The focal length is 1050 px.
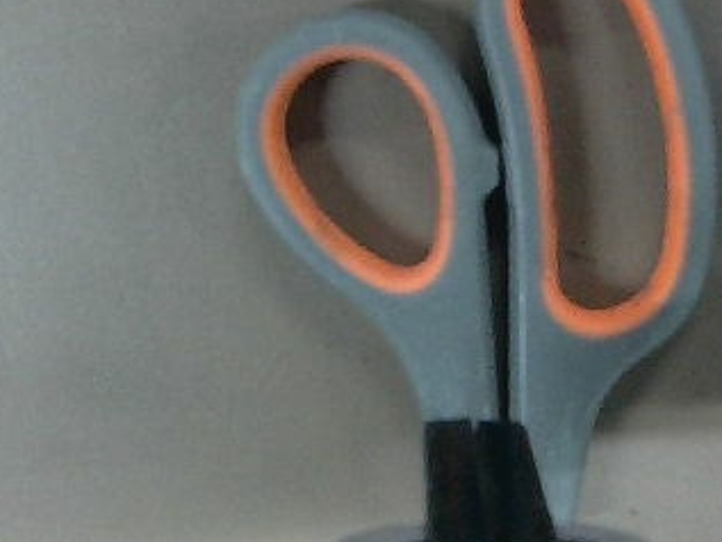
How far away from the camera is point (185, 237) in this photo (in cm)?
19.4

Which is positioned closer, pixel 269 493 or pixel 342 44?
pixel 342 44

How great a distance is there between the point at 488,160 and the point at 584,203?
2.0 centimetres

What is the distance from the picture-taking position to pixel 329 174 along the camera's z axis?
0.188m

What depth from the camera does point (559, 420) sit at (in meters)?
0.176

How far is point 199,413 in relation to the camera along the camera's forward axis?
0.200 meters

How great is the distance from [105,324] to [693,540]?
0.115 metres

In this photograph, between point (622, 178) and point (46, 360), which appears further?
point (46, 360)

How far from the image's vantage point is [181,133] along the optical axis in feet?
0.625

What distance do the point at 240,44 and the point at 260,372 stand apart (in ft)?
0.197

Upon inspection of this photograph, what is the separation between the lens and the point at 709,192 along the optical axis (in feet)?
0.574

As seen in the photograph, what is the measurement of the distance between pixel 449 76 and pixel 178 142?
2.01 inches

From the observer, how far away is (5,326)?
202 millimetres

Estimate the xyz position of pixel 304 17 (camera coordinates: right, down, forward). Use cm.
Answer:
(-1.0, -4.5, 18.4)

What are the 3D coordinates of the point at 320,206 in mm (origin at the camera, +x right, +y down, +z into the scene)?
(-7, -12, 190)

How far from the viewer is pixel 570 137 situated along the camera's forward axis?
0.597 ft

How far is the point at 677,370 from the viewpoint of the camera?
186mm

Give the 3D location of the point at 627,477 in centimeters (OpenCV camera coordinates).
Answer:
(4.8, 3.7, 19.1)

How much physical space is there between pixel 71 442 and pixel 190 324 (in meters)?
0.034

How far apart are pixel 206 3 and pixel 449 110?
0.048m
